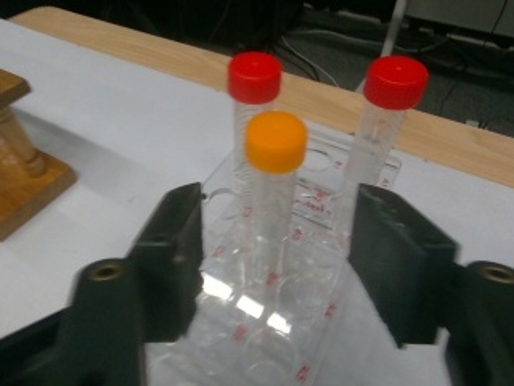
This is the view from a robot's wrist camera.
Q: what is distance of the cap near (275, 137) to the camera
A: About 11.1 centimeters.
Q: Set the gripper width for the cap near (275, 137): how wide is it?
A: About 2.0 centimeters.
